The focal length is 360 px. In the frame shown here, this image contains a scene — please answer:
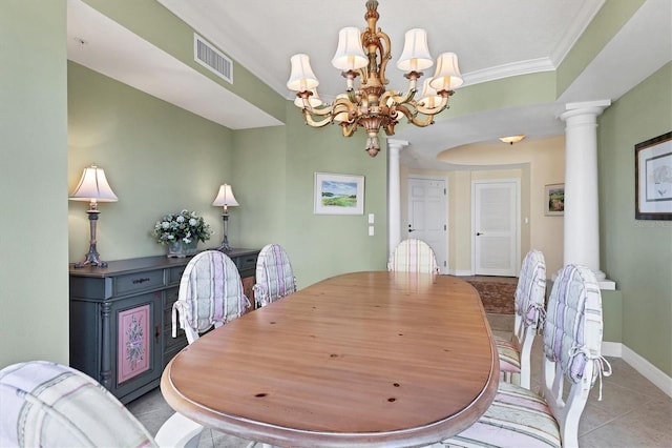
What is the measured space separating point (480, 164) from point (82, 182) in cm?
593

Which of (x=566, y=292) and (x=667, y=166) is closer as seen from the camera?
(x=566, y=292)

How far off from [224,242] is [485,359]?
2951 millimetres

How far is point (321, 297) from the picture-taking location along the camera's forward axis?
1.98 metres

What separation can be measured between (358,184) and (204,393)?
139 inches

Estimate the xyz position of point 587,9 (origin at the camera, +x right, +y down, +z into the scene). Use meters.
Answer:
(1.62, -1.38, 2.31)

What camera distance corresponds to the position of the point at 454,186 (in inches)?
277

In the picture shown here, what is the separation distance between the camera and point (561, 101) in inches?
123

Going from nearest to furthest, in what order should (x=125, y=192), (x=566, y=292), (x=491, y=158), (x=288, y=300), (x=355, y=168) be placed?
(x=566, y=292), (x=288, y=300), (x=125, y=192), (x=355, y=168), (x=491, y=158)

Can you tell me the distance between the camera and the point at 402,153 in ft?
17.1

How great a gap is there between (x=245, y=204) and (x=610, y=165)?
356cm

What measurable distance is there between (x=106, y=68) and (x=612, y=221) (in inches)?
167

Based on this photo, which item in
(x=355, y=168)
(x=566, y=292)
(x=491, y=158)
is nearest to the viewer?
(x=566, y=292)

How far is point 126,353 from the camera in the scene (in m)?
2.13

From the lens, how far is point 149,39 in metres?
2.13

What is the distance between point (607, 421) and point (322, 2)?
304cm

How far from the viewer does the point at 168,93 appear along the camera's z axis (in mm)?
2926

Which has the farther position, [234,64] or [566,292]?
[234,64]

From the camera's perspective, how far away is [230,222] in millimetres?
4004

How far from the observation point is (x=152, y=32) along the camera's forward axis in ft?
7.07

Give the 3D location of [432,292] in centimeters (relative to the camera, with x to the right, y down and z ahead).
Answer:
(57, 41, 212)

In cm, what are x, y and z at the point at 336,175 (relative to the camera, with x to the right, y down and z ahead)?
(1, -56, 411)

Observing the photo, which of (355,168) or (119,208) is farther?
(355,168)
